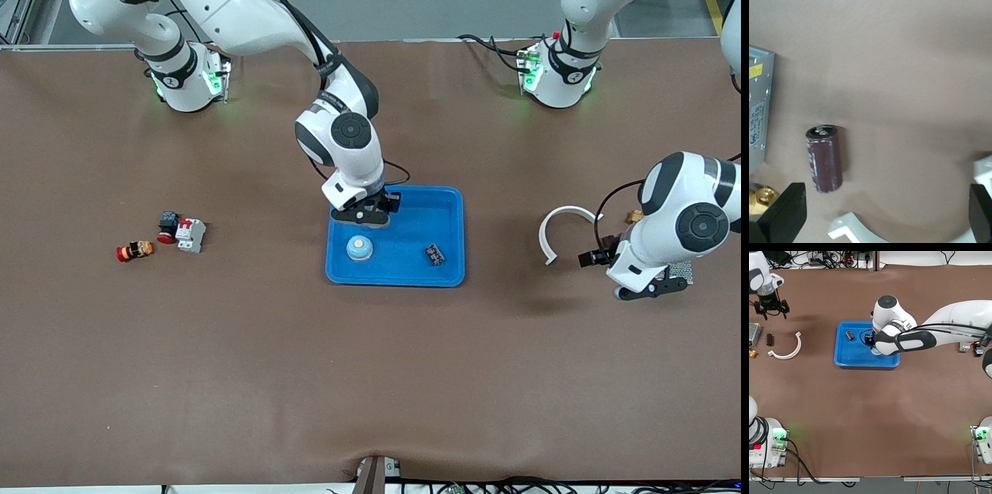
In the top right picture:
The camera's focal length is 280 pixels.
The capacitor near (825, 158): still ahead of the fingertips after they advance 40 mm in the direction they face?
Yep
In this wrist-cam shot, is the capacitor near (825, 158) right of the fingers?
Nope
